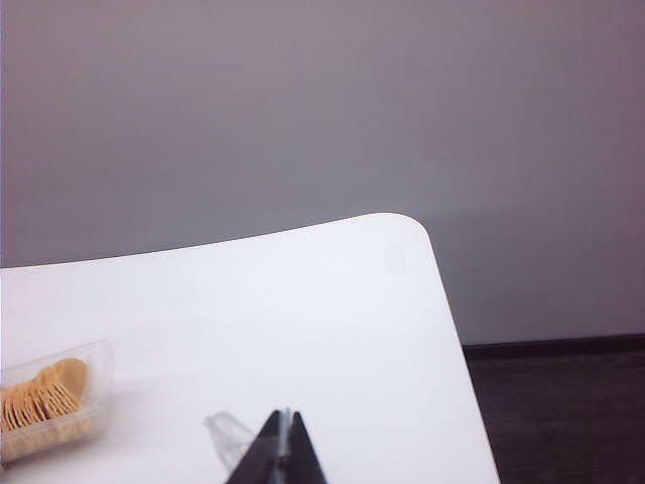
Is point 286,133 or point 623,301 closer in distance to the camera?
point 286,133

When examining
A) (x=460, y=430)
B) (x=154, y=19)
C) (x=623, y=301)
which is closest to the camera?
(x=460, y=430)

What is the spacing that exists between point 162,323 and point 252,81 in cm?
44.7

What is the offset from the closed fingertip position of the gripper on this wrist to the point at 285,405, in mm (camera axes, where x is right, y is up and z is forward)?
(-22, -82, 236)

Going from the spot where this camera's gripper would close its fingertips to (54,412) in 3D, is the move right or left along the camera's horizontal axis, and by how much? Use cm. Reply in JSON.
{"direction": "left", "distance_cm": 17.0}

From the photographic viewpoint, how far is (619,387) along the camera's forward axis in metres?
1.095

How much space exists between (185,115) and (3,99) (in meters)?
0.295

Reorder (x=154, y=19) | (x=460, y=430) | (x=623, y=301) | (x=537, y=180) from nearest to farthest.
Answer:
(x=460, y=430)
(x=154, y=19)
(x=537, y=180)
(x=623, y=301)

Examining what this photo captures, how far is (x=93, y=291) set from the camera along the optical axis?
0.464 m

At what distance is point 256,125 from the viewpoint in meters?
0.771

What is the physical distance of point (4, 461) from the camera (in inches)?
12.44

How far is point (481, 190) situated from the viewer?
0.854 meters

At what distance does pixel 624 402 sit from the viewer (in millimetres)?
1064

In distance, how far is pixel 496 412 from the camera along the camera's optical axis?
109.0 cm

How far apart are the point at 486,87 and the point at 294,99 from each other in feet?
0.999

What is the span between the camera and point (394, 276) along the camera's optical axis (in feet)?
1.377

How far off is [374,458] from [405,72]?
0.586m

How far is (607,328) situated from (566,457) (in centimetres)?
32.2

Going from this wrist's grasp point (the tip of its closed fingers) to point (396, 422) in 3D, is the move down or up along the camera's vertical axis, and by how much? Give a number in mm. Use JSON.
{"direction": "down", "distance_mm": 86}

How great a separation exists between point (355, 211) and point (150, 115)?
0.397 m

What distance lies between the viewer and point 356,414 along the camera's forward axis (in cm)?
31.9

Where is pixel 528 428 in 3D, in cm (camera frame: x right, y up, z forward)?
(45.7, -42.8, 105.2)

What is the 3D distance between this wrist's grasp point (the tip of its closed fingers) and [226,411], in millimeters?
262

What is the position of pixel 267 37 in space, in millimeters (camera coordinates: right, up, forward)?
(-90, 300, 680)

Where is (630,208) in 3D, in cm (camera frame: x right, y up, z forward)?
(57.6, 6.2, 87.8)

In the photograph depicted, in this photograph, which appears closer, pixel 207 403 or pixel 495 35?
pixel 207 403
